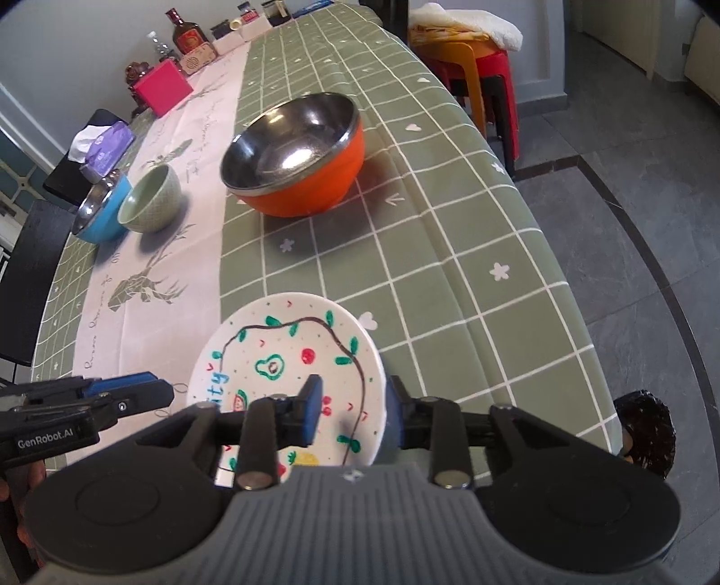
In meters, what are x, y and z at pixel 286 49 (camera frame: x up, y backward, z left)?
(0.569, -0.588, 0.151)

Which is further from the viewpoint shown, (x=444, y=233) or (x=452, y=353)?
(x=444, y=233)

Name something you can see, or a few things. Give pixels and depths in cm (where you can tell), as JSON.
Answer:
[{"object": "orange steel-lined bowl", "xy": [294, 153], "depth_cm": 29.1}, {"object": "green bowl", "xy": [151, 198]}, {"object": "blue steel-lined bowl", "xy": [101, 209], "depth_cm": 37.1}, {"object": "green checked cloth", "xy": [449, 225], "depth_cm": 24.5}, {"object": "pink box", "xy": [164, 88], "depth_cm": 63.6}]

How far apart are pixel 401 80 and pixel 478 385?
0.385 m

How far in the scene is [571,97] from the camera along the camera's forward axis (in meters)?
1.237

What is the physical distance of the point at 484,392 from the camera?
187 mm

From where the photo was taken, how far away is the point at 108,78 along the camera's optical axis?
0.777 m

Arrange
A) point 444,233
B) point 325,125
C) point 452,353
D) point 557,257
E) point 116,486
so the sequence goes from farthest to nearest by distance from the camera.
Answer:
point 557,257 > point 325,125 > point 444,233 > point 452,353 > point 116,486

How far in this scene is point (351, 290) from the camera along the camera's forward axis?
250 mm

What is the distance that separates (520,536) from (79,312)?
0.584m

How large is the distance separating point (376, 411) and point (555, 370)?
0.367ft

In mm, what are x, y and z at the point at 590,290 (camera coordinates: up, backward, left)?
(39, -876, -743)

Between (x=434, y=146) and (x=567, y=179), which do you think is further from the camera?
(x=567, y=179)

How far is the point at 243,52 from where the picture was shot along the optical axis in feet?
2.362

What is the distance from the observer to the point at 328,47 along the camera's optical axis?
19.87 inches

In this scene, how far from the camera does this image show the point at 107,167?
63.4cm

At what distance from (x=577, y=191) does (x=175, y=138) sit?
129.5 centimetres

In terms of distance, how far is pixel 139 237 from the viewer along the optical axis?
41.0cm
